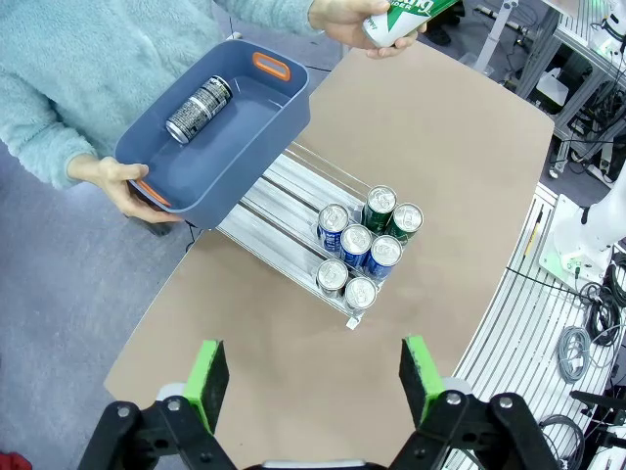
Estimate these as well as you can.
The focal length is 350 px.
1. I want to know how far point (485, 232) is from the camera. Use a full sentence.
Looking through the camera, point (485, 232) is about 712 millimeters away.
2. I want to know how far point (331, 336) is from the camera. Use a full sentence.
Looking through the camera, point (331, 336) is about 663 millimeters away.
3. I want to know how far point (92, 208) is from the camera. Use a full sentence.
Looking through the camera, point (92, 208) is about 1730 millimeters away.
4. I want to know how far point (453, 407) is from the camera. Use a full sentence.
Looking through the camera, point (453, 407) is about 94 millimeters away.
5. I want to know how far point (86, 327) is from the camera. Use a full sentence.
Looking through the camera, point (86, 327) is about 1528 millimeters away.
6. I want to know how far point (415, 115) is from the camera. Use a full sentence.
Looking through the camera, point (415, 115) is about 799 millimeters away.
